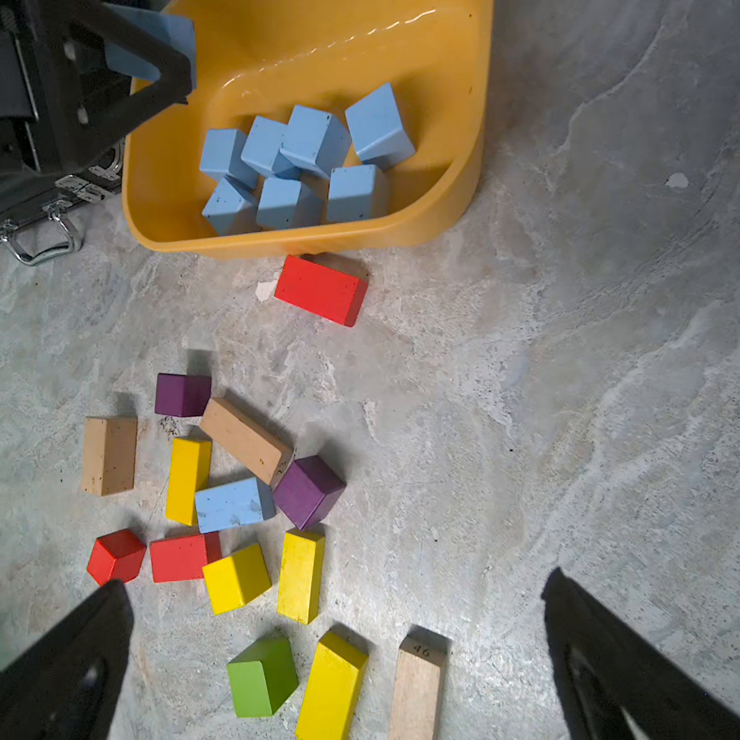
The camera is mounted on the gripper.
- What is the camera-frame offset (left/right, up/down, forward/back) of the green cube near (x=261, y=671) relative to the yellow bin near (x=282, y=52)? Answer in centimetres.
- 0.7 cm to the left, 40.0 cm down, 5.3 cm back.
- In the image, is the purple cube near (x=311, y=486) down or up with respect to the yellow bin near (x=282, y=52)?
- Down.
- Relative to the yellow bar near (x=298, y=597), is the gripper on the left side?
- Nope.
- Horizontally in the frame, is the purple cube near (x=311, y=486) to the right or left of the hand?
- Left.
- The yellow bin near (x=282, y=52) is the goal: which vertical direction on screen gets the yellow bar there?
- Up.
